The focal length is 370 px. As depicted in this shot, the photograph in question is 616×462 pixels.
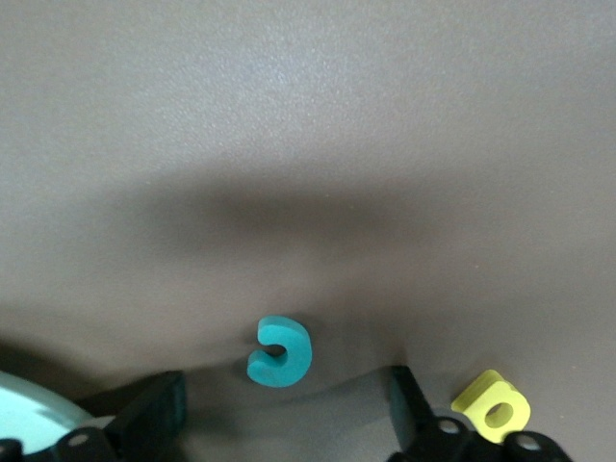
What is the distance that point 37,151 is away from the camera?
0.391 ft

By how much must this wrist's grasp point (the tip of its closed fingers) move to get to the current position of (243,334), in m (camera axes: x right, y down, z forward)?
(-0.015, -0.026, -0.027)

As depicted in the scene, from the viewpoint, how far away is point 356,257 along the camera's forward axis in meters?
0.133

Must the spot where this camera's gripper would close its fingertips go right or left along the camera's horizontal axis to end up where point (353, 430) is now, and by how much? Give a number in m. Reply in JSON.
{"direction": "right", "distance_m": 0.028}

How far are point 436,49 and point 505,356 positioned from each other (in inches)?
4.61

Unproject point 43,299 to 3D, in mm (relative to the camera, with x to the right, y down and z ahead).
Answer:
(-94, 23, 130)

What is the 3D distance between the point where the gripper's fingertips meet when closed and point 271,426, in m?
0.023

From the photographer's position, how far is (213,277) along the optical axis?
132 millimetres

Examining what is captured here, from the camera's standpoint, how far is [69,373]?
13.6cm

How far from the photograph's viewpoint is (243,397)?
5.64 inches

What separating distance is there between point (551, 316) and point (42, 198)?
0.620 ft

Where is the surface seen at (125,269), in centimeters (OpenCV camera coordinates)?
(-6.5, 1.2, 12.9)

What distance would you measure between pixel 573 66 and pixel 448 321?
0.098 m

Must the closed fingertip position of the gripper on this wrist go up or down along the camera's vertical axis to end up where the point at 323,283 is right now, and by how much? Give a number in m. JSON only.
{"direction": "up", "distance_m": 0.045}

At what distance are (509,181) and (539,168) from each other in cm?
1.1

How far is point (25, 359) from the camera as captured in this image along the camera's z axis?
13.4cm

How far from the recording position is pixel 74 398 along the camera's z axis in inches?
5.43

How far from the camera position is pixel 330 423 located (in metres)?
0.148

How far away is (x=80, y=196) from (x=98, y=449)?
0.077 m

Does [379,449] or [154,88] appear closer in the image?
[154,88]

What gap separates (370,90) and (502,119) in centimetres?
4.7

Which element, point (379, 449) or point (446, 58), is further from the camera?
point (379, 449)

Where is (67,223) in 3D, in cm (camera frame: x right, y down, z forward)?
(-8.2, -0.4, 12.5)

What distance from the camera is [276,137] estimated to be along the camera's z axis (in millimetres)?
123
